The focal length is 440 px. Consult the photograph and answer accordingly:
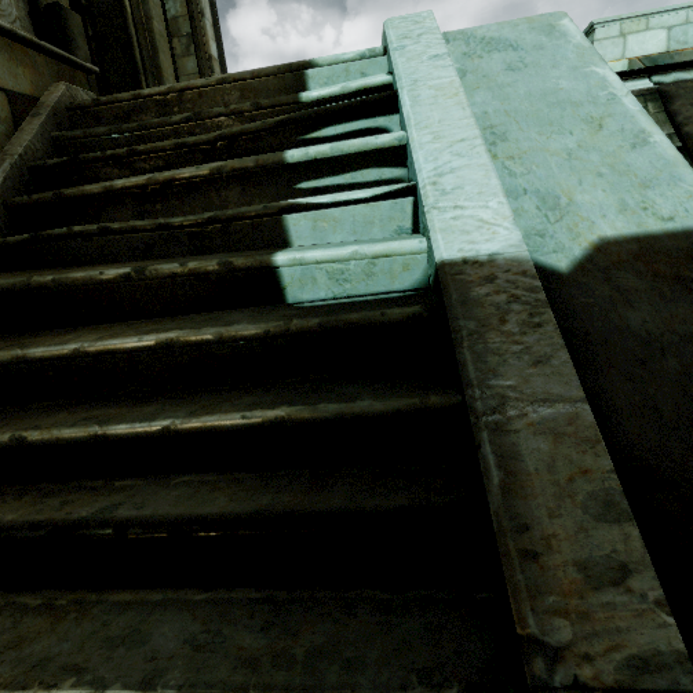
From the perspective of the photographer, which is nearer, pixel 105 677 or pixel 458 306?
pixel 105 677

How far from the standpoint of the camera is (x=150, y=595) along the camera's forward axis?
1375 millimetres

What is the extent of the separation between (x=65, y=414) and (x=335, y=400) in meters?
1.07

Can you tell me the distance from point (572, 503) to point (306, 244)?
1516 millimetres

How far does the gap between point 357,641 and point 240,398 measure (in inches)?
32.4

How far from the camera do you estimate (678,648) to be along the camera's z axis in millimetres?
1009

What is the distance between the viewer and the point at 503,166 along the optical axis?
82.0 inches

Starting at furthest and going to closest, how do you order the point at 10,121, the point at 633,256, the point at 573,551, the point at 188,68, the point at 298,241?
the point at 188,68 → the point at 10,121 → the point at 298,241 → the point at 633,256 → the point at 573,551

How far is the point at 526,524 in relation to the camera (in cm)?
116

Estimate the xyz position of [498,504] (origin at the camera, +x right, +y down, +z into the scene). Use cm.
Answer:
(38, 40, 119)

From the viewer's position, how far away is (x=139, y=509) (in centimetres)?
141

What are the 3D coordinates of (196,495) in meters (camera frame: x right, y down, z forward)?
(-0.50, 0.49, 1.46)

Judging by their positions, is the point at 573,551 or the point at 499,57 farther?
the point at 499,57

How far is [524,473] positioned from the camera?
1223 millimetres

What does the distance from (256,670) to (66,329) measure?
165cm

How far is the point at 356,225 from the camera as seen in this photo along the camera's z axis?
209cm

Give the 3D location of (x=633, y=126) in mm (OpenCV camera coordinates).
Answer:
(1337, -1041, 2125)

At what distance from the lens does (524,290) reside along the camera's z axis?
154 cm

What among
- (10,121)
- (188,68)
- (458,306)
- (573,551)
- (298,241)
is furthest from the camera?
(188,68)

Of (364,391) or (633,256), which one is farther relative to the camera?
(633,256)

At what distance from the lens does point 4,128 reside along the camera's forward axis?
2602 mm

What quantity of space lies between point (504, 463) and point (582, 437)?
0.22 metres

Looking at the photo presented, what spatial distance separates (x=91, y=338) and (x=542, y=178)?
2.09 metres
